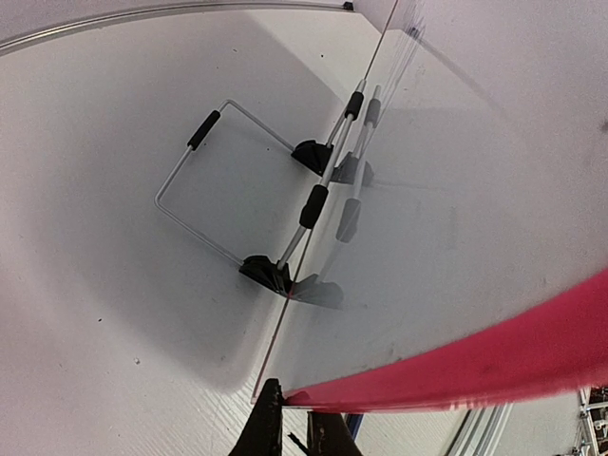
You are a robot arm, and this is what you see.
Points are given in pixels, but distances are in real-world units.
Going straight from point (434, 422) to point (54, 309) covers 42 cm.
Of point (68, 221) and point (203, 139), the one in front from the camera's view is point (68, 221).
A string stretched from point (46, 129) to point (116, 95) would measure 9 cm.
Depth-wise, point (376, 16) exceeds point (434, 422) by 38 cm.
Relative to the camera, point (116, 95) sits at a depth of 29 cm.
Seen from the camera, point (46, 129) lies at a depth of 24 cm.
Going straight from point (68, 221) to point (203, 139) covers 16 cm.
